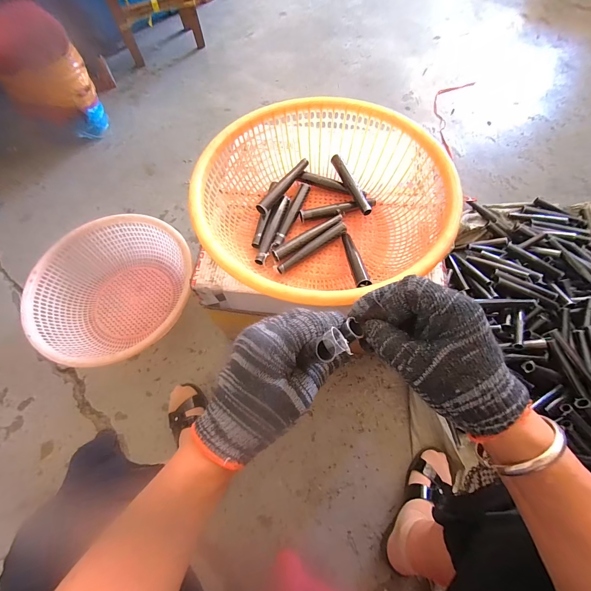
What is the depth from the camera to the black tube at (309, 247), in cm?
53.3
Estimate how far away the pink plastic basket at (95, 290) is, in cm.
78.2
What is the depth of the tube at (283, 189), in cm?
57.2
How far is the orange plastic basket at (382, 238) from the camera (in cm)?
51.2
